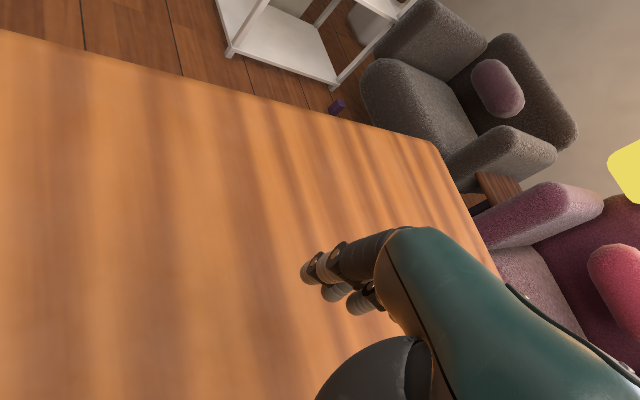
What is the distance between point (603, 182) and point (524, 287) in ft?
5.10

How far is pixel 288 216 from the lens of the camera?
311 mm

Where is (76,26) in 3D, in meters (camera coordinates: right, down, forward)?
(-0.816, -0.581, 1.294)

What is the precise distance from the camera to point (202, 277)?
239 millimetres

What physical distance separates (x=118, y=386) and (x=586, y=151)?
303.1 cm

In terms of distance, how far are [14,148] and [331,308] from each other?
0.22 meters

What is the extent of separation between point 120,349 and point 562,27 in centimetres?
330.8

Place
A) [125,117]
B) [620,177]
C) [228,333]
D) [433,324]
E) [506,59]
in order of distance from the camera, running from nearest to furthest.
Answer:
[433,324] → [228,333] → [125,117] → [620,177] → [506,59]

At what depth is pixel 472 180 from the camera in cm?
160.8

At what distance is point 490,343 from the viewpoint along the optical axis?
7.9 centimetres

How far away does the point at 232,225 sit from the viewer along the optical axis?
0.27m

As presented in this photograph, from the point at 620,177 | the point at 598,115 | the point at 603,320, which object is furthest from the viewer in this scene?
the point at 598,115

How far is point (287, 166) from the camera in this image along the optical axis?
340 mm

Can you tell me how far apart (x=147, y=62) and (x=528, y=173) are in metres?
1.68

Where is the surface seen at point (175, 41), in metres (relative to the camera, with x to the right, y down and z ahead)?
(-0.586, -0.642, 1.565)

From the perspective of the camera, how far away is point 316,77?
201.2cm

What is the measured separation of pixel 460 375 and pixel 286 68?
6.359 feet

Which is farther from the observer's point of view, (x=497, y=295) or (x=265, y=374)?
(x=265, y=374)

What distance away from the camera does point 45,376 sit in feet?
0.56

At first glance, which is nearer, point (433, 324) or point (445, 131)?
point (433, 324)

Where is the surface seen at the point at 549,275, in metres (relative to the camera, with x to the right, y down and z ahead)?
(0.977, 0.321, 1.644)

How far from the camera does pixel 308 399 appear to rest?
0.24 meters

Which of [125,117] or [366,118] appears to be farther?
[366,118]
